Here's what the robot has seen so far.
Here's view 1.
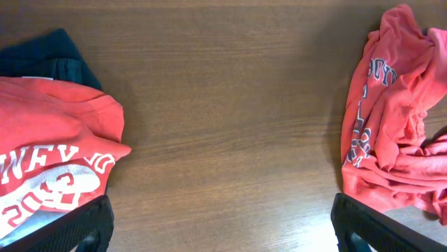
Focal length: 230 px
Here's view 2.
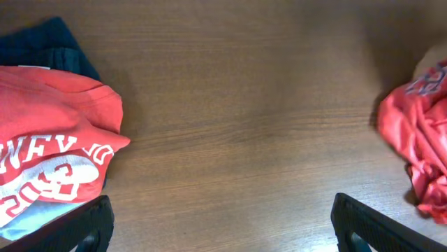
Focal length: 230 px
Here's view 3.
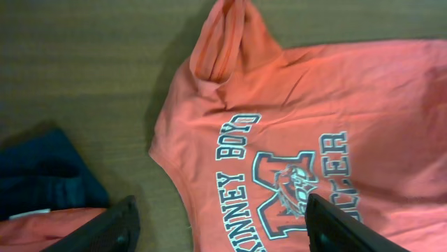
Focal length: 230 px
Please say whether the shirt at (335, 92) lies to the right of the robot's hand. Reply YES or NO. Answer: YES
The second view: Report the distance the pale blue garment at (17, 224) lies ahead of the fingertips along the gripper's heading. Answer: roughly 112 mm
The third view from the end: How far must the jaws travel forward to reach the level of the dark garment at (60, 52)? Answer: roughly 297 mm
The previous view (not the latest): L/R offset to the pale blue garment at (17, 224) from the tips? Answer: left: 239 mm
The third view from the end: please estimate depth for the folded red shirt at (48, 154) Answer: roughly 265 mm
